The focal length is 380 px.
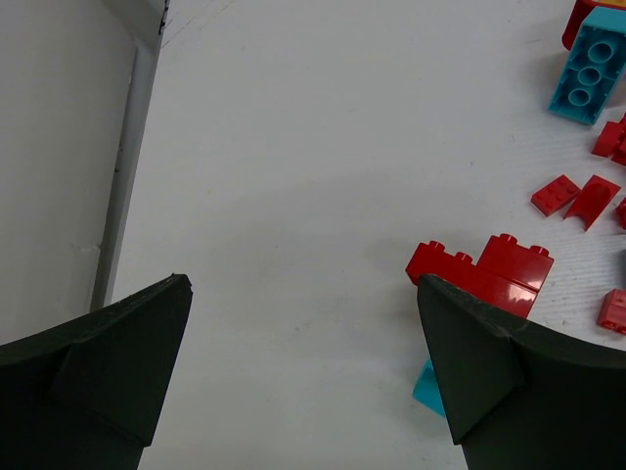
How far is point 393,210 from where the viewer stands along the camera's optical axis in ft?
0.963

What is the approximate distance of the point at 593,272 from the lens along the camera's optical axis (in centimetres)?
23.2

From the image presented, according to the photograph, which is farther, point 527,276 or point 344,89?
point 344,89

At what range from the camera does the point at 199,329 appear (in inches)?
12.67

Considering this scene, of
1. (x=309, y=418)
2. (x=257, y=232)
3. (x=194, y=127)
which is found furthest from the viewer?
(x=194, y=127)

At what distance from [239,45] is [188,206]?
0.645 feet

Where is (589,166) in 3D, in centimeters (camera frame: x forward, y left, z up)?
(25.3, -18.3, 4.9)

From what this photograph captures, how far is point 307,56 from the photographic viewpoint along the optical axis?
0.383 meters

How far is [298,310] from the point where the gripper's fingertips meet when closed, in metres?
0.150

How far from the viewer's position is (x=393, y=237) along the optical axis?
11.27 inches

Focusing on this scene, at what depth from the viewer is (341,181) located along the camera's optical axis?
12.56 inches

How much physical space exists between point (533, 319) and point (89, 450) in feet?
0.785

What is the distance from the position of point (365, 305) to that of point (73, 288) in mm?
355

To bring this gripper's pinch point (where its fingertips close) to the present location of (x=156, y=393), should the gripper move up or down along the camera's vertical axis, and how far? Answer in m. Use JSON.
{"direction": "down", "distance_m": 0.032}

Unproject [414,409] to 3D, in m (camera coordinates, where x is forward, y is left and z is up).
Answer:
(0.243, -0.063, -0.108)

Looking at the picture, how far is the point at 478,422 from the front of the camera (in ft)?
0.311

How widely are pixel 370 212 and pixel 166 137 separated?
25.7 cm

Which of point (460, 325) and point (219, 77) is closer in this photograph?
point (460, 325)

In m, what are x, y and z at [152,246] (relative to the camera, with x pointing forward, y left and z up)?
(0.374, 0.161, -0.006)

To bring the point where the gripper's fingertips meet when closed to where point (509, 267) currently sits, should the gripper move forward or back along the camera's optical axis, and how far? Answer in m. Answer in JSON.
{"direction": "forward", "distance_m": 0.043}

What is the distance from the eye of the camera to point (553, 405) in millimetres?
65

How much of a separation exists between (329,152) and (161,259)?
187 mm

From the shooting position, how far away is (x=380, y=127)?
0.323 meters

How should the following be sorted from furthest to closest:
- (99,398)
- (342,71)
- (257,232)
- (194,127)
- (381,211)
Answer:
1. (194,127)
2. (342,71)
3. (257,232)
4. (381,211)
5. (99,398)

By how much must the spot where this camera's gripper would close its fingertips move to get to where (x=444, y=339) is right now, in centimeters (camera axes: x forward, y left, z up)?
(-3.0, -4.6, -1.5)

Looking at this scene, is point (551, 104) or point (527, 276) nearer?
point (527, 276)

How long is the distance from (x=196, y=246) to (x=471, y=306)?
0.293 metres
